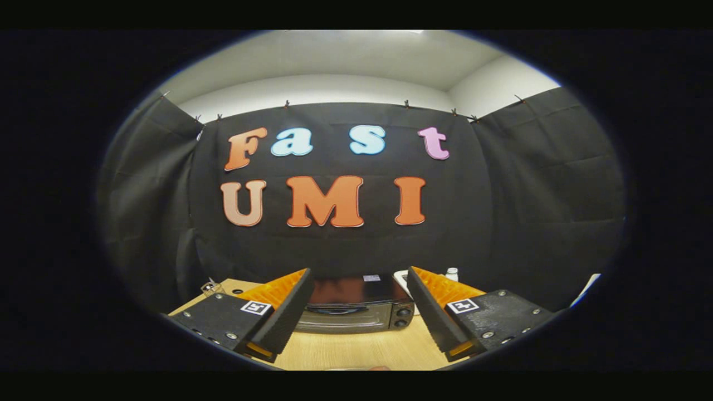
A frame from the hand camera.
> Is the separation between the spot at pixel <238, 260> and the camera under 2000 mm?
Yes.
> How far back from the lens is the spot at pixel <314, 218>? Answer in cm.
88.2 cm.
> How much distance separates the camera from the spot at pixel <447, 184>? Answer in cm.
95.5 cm.
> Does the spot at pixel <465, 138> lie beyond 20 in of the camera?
Yes.
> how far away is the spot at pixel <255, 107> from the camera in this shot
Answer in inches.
48.6 in.
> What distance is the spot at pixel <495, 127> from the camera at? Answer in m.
0.867 m.
